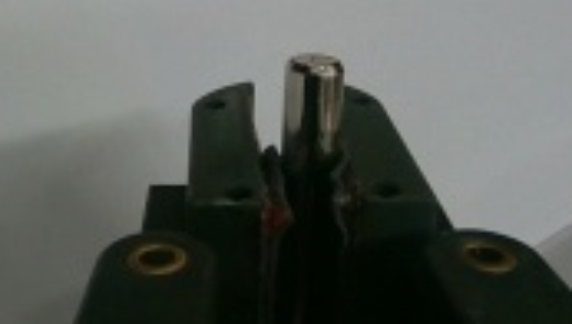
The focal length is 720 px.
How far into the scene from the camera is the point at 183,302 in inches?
2.48

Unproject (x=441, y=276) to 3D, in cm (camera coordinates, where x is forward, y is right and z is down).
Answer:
(6.9, 1.4, 1.1)

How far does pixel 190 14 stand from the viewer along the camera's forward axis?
15.5cm

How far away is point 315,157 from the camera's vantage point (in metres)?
0.087

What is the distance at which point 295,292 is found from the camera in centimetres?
8.6

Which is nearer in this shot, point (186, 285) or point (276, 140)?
point (186, 285)

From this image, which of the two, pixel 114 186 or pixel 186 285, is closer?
pixel 186 285

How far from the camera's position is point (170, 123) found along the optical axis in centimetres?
13.7

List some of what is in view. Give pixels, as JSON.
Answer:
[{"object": "thin upright metal post", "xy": [312, 97]}]

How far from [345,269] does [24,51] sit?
0.258 ft

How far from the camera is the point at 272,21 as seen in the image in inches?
6.69

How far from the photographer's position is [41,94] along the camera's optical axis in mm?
123

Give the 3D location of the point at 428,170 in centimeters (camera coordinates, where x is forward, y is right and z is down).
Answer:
(17.4, 3.3, 0.2)

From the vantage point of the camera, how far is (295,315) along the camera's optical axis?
0.086 m

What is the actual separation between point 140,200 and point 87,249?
1.4 cm

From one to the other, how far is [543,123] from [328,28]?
7.6 cm
